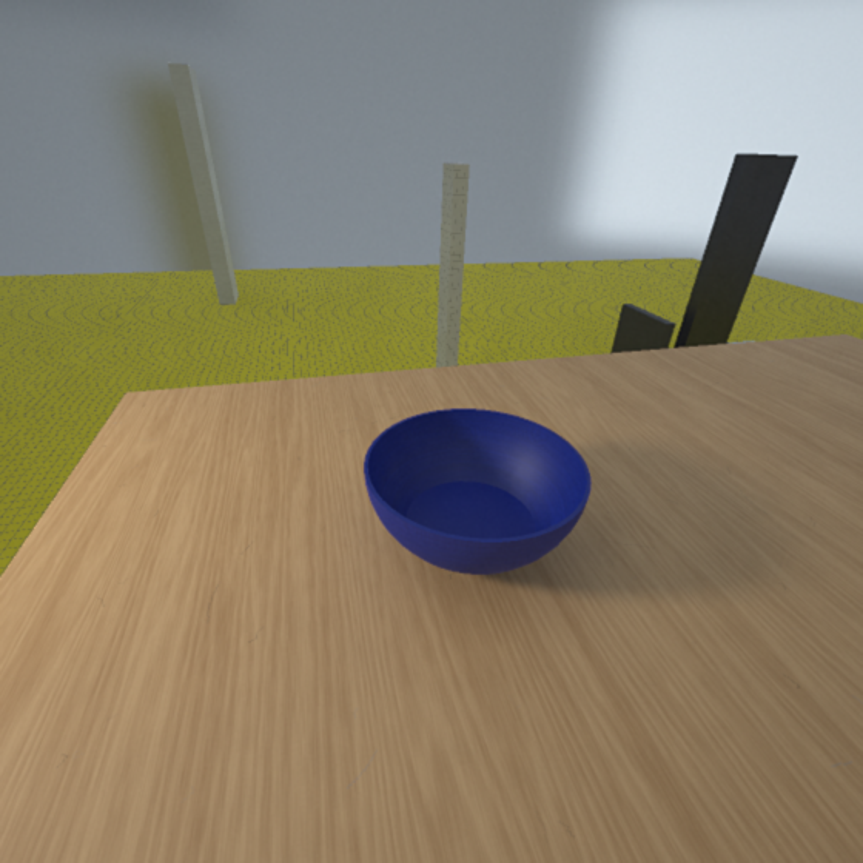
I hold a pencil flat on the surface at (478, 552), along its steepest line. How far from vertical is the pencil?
8°

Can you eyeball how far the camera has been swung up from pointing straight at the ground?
59°

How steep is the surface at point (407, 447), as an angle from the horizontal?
70°

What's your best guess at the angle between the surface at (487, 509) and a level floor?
0°

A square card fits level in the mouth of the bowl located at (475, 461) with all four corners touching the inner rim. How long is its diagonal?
12 cm

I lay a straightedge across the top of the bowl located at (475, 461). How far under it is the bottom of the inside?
4 cm

